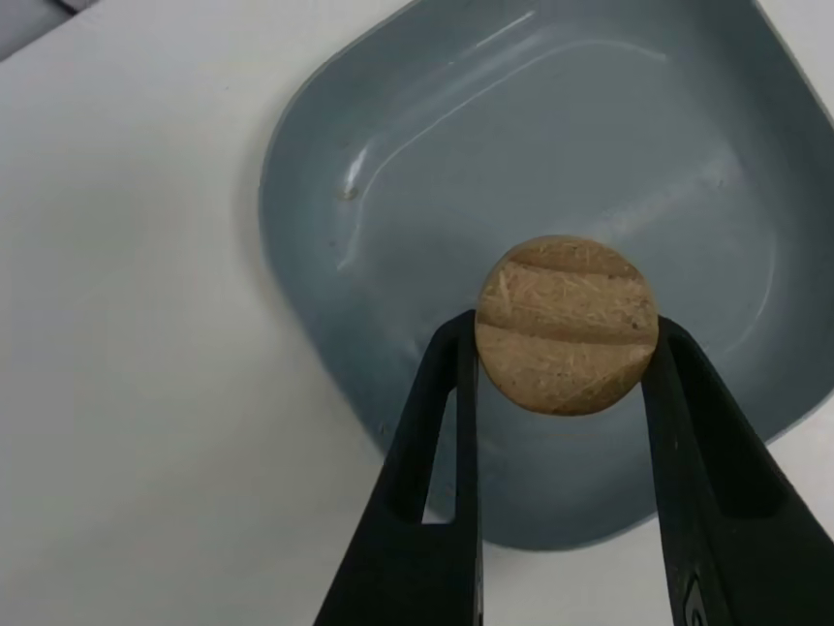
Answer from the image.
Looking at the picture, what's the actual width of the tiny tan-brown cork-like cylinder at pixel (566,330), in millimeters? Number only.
34
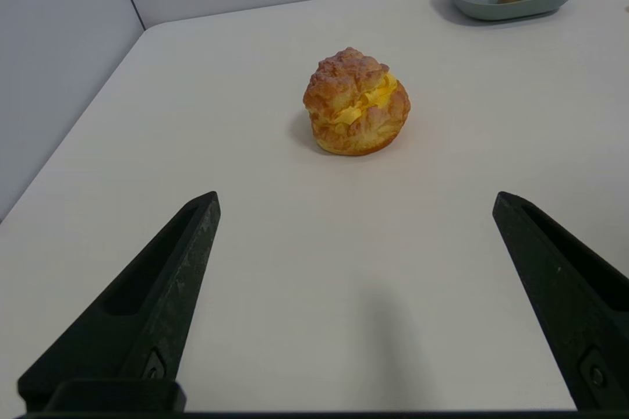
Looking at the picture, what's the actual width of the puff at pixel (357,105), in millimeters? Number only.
70
